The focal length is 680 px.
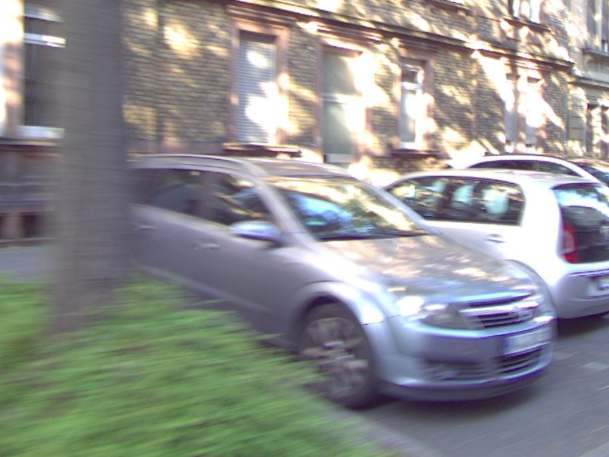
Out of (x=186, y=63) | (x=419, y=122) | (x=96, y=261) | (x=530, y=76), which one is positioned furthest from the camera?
(x=530, y=76)

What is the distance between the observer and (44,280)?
720 cm

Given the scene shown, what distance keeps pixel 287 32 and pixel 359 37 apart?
1.98m

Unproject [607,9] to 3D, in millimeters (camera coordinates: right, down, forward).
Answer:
(9767, -6767, 21716)

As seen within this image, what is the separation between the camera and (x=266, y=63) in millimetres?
12853

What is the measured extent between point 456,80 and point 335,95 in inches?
157

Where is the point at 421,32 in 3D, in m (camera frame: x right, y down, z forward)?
(2.65, -4.28, 15.22)

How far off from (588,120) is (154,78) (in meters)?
14.8

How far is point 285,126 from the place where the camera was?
13.0 metres

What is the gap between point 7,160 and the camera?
951cm

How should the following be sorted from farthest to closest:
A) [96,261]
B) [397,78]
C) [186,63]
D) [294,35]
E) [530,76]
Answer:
[530,76]
[397,78]
[294,35]
[186,63]
[96,261]

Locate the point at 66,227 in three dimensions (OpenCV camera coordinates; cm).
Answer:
(-110, 0, 313)

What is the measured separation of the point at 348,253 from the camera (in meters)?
4.30

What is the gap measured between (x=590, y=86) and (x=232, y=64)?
517 inches

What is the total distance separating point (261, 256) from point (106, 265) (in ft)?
7.19

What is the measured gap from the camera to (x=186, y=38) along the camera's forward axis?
11.4 m

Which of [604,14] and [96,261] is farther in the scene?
[604,14]

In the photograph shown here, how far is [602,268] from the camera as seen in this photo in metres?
6.07

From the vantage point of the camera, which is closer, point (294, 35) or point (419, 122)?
point (294, 35)

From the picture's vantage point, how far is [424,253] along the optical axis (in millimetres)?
4420

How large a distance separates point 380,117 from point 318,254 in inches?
427

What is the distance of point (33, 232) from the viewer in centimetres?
991
